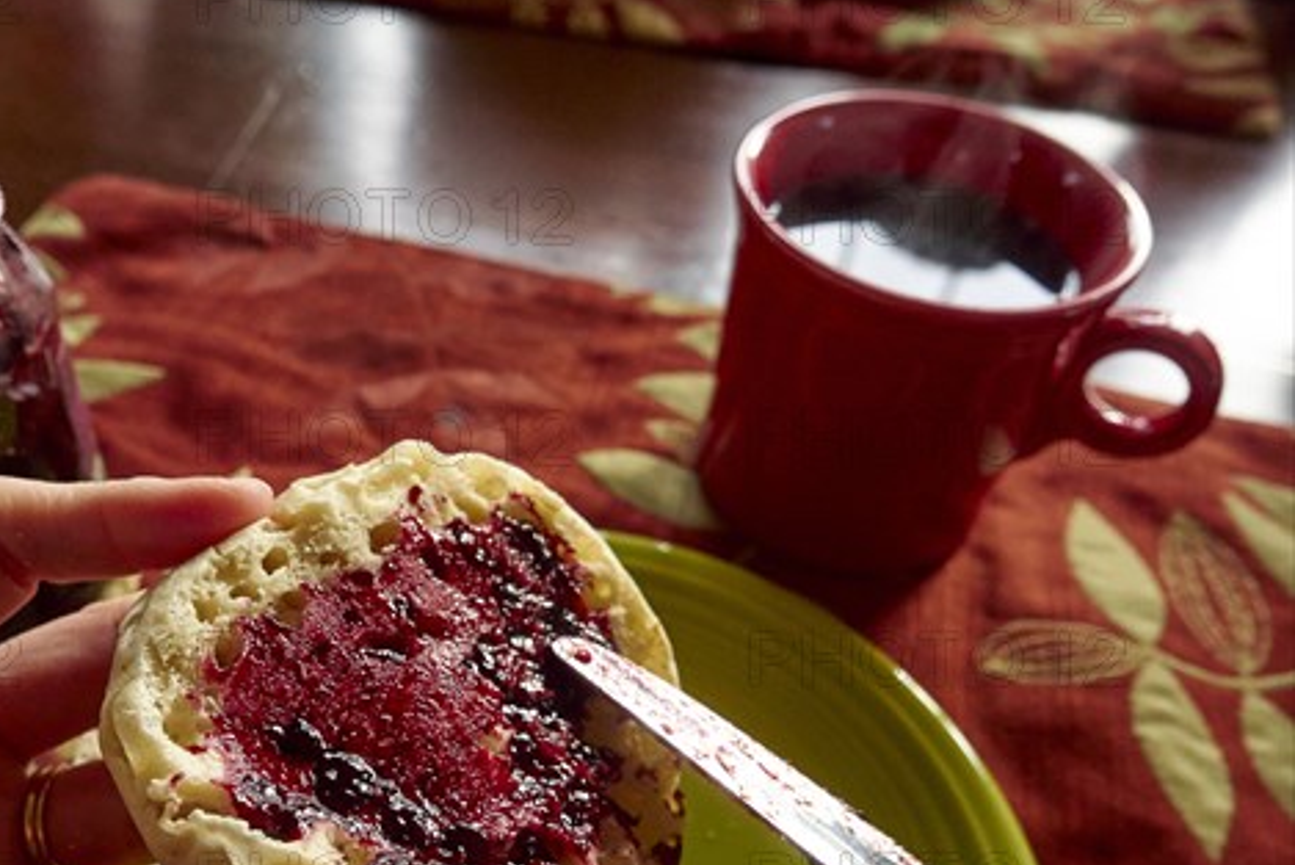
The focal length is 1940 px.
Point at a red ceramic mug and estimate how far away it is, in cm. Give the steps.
Location: (923, 327)
Opposite edges: (724, 515), (1089, 161)
Size in pixels = sqrt((1089 - 724)**2 + (515 - 161)**2) = 508 px
Actual size ~ 9.9 cm
Distance from the camera = focal length * actual size / size in pixels = 1940 * 9.9 / 508 = 37.8 cm
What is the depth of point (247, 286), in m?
0.468
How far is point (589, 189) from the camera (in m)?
0.513
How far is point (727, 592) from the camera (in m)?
0.369
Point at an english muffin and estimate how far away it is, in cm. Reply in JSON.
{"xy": [410, 736], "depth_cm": 29.3}
